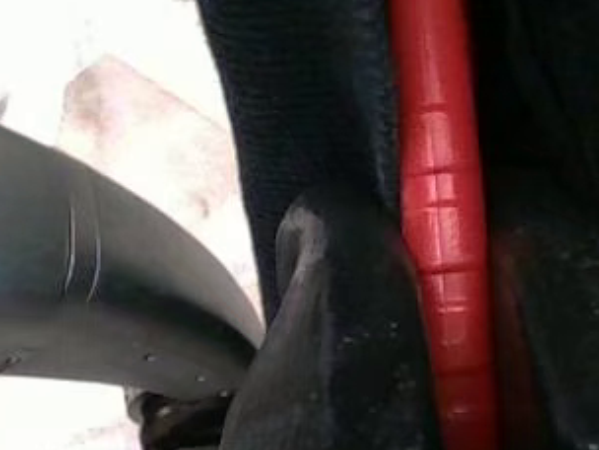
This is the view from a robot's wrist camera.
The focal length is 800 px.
[request] Is the spot at pixel (467, 176) more distant from the camera than 50 millimetres?
A: No
B: Yes
[reply] B
[request] How do the spot at pixel (52, 117) and the spot at pixel (24, 245) compare, which is closer to the camera?
A: the spot at pixel (52, 117)
B: the spot at pixel (24, 245)
[reply] B
[request] From this vantage point, how far off is the spot at pixel (133, 93)?
A: 706 millimetres
B: 1089 millimetres
[reply] B
[request] What's the distance to the spot at pixel (95, 150) from the camera position?
A: 1048 millimetres
B: 1550 millimetres
[reply] A
[request] Report the depth value at the spot at pixel (20, 28).
A: 1194 millimetres
B: 586 millimetres
[reply] A
[request] How distant is the spot at pixel (20, 28) from the spot at pixel (52, 117)?
A: 42 millimetres
B: 89 millimetres
C: 188 millimetres
D: 401 millimetres
[reply] C
[request] If you measured straight from the spot at pixel (95, 150) to the spot at pixel (133, 93) with a ruler, what would you get?
A: 185 millimetres
B: 347 millimetres
C: 99 millimetres
D: 652 millimetres
[reply] C
[request] i need the depth for the spot at pixel (105, 222)
A: 322 millimetres
B: 149 millimetres
[reply] A
